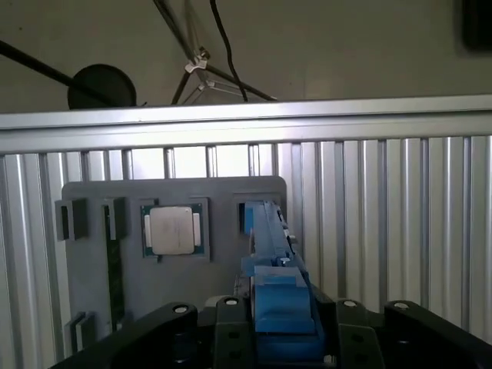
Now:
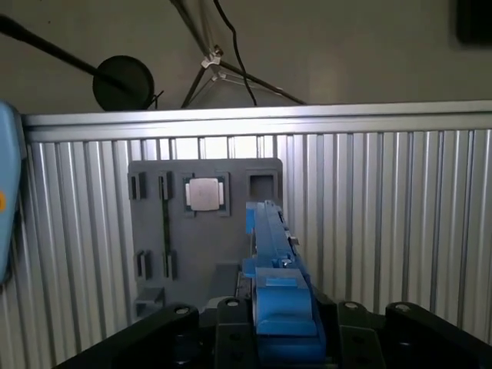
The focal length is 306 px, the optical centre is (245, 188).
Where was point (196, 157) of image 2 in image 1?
[162, 176]
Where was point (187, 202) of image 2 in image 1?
[146, 243]
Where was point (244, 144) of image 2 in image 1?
[230, 158]
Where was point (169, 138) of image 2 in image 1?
[123, 149]
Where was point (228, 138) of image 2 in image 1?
[208, 149]
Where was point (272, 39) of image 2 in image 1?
[265, 46]
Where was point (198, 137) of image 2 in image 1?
[165, 148]
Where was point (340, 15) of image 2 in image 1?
[338, 20]
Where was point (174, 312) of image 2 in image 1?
on the gripper
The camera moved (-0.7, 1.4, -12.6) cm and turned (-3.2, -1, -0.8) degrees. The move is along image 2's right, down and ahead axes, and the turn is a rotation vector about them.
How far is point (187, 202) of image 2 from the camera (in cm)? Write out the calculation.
Same point in image 1: (146, 243)
Lens distortion: small
With the camera's turn undone = (146, 243) rotated by (3.2, 1, 0.8) degrees = (152, 224)
Disparity in x = 152 - 187 = -35 px
Pixels from centre = 152 - 245 = -93 px
Depth = (focal length * move right - pixels from centre * move ahead) / disparity = (306 * (-0.7) - (-93) * (-12.6)) / (-35) = (-214.2 - 1171.8) / (-35) = -1386 / (-35) = 39.6 cm
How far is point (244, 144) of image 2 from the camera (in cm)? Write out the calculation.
Same point in image 1: (230, 158)
Lens distortion: small
With the camera's turn undone = (230, 158) rotated by (3.2, 1, 0.8) degrees = (236, 140)
Disparity in x = 236 - 244 = -8 px, too small to triangulate
Depth by eye ~ 40.8 cm
